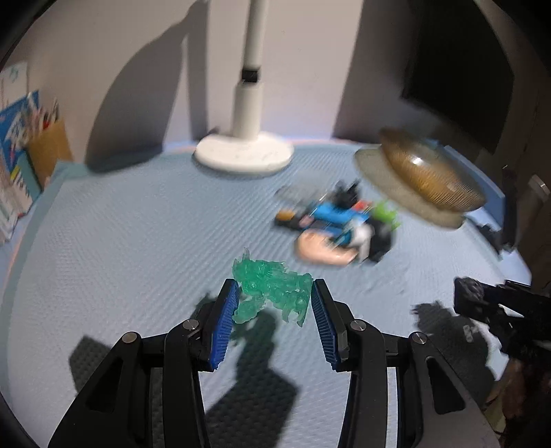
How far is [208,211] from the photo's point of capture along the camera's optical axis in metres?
0.220

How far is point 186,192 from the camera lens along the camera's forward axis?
0.790ft

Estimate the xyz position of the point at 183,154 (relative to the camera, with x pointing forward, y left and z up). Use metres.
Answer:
(0.311, 0.148, 0.126)

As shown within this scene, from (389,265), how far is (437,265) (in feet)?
0.265

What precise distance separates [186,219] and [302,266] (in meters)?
0.126

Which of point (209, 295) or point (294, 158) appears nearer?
point (209, 295)

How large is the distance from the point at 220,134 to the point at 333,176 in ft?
0.712

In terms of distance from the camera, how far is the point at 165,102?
0.995 ft

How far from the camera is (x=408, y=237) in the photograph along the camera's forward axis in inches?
9.01

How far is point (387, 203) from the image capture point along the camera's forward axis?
0.277 meters

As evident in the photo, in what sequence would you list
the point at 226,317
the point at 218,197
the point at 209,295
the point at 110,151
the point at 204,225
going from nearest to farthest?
the point at 226,317 < the point at 209,295 < the point at 204,225 < the point at 218,197 < the point at 110,151

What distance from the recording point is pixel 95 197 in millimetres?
215

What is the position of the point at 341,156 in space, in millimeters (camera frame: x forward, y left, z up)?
(373, -130, 142)

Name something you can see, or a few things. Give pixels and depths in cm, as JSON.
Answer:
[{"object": "blue desk mat", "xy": [138, 241], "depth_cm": 17.8}, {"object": "translucent green figurine", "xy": [272, 293], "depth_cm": 10.4}]

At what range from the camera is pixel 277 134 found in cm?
42.2

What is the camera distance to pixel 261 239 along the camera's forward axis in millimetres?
200

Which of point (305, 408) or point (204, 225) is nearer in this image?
point (305, 408)

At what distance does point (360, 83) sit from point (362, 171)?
245 millimetres
